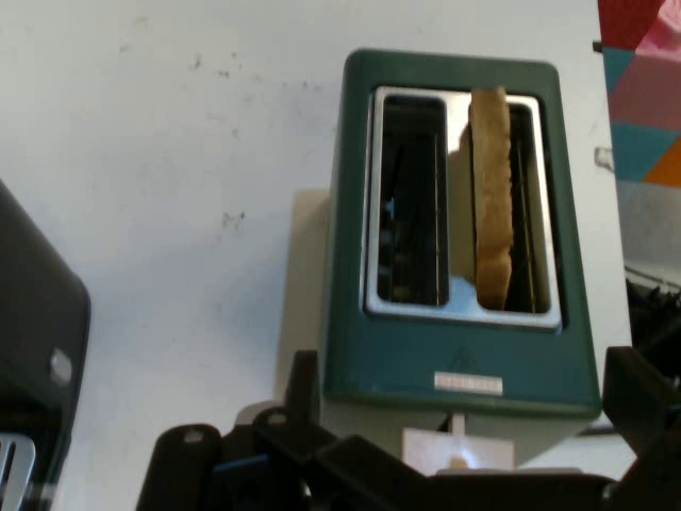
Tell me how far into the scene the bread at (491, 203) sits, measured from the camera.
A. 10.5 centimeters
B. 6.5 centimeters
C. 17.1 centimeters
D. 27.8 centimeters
D
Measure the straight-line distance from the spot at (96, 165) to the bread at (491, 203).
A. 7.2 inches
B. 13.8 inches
B
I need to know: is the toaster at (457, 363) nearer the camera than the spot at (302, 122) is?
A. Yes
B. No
A
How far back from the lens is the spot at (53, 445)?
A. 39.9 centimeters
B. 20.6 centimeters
A
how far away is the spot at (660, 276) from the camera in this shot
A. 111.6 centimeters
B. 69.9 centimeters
A
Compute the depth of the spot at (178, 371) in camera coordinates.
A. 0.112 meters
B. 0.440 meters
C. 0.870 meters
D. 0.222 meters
B
